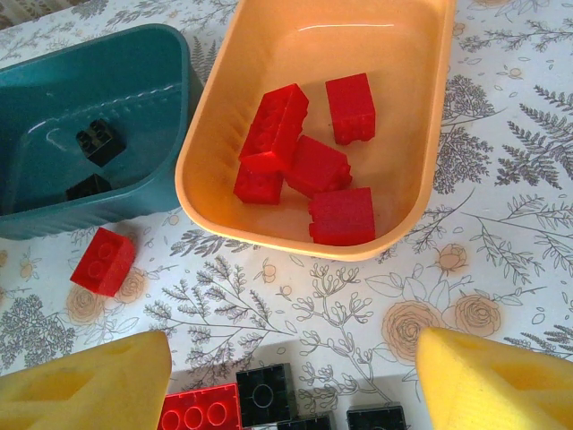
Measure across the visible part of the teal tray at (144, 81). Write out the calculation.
True size ~ 16.5 cm
Edges: (95, 39), (95, 225)
Size in the image = 225 - 39 = 186 px
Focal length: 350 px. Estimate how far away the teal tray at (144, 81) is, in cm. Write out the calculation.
Depth = focal length * true size / size in the image = 350 * 16.5 / 186 = 31.0 cm
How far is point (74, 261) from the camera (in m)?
0.31
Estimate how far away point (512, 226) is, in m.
0.23
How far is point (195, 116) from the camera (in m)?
0.25
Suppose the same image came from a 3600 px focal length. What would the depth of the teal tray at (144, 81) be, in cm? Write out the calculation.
Depth = focal length * true size / size in the image = 3600 * 16.5 / 186 = 319.4 cm
